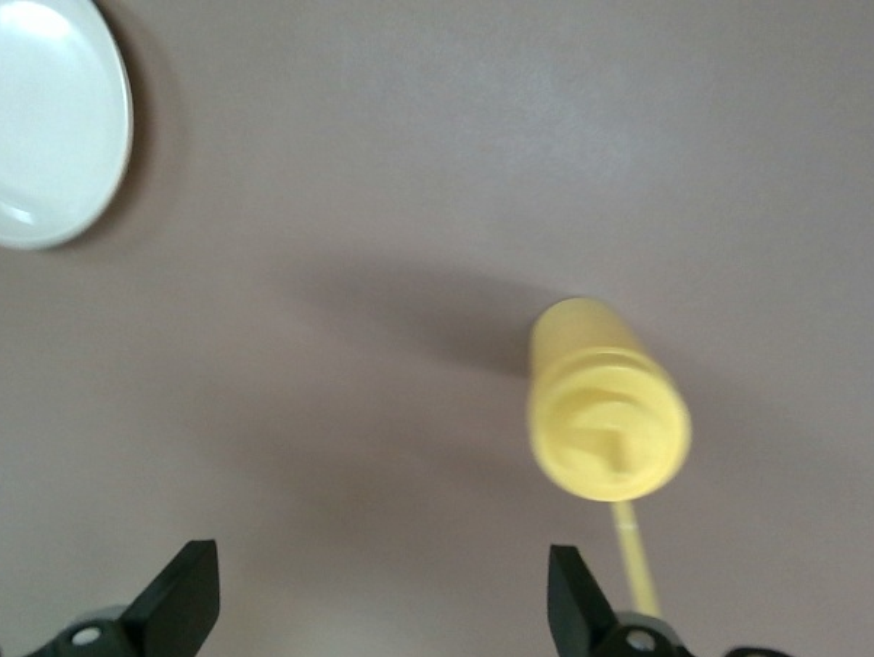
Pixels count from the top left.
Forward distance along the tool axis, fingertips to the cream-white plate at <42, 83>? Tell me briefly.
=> Something like 27.3 centimeters.
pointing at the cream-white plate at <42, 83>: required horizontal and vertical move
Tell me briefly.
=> Shift it 26.6 centimeters left and 22.5 centimeters up.
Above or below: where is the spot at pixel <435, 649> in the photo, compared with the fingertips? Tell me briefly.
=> In the photo, the spot at pixel <435, 649> is below the fingertips.
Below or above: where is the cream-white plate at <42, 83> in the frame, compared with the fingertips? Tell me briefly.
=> In the frame, the cream-white plate at <42, 83> is above the fingertips.
